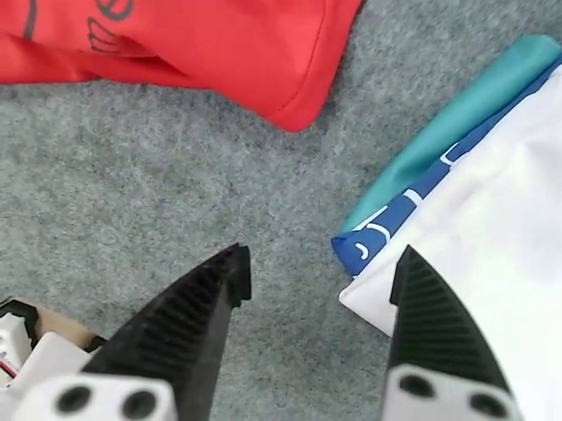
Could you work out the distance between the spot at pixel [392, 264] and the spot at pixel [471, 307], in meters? About 0.046m.
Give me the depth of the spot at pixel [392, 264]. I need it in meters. About 0.205m.
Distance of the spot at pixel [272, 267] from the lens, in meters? About 0.241m.
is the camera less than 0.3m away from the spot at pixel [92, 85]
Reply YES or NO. YES.
